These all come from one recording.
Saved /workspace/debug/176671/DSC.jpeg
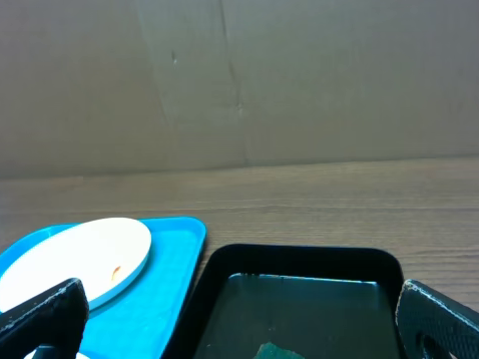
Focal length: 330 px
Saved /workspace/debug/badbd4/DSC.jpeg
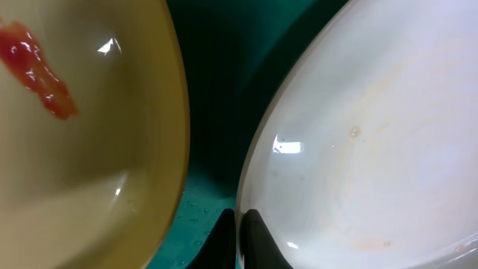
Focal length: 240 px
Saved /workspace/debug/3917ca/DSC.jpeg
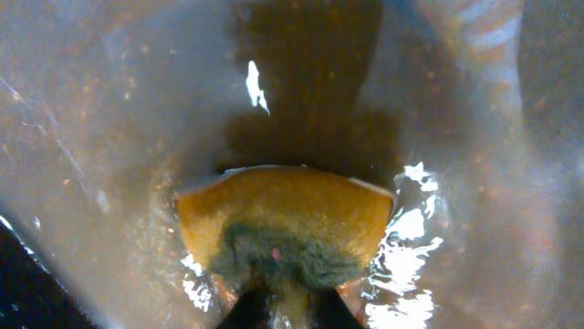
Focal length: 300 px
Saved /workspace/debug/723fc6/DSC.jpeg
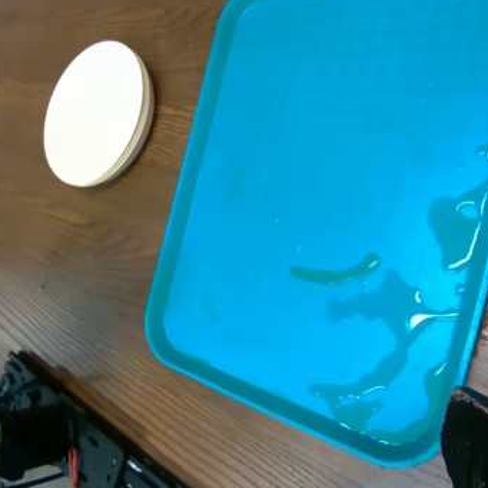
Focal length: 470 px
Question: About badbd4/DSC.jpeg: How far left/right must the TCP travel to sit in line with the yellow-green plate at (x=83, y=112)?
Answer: 51 mm left

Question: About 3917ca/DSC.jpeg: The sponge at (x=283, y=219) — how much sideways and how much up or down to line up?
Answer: 1 mm left and 27 mm up

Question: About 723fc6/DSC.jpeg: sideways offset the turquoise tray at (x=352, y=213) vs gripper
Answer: 113 mm right

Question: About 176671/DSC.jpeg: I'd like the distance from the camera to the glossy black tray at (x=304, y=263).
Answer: about 347 mm

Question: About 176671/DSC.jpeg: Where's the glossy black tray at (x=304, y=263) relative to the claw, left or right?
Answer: right

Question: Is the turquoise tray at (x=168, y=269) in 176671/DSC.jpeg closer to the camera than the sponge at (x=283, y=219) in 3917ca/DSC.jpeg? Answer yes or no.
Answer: no

